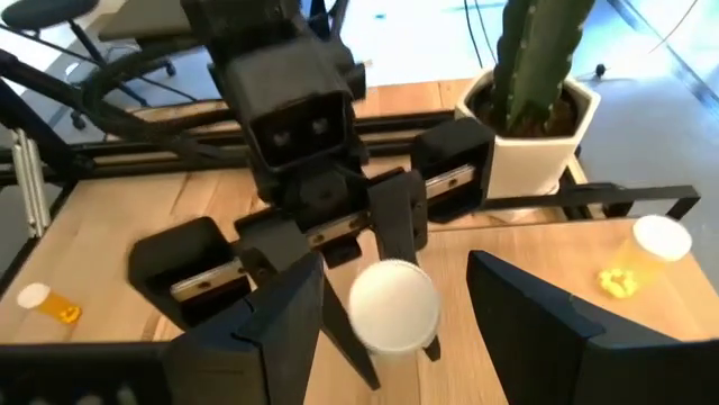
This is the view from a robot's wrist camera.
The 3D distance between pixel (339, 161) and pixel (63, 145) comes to 575 millimeters.
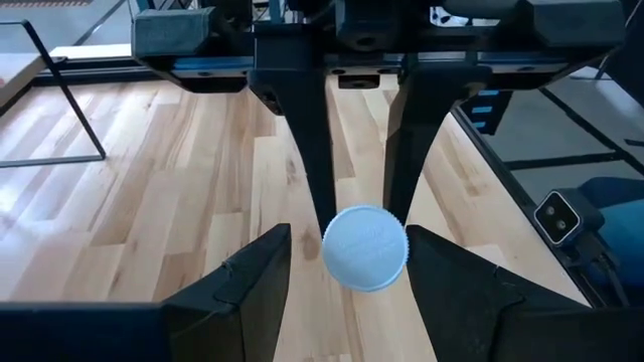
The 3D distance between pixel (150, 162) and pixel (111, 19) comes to 3613 millimeters.
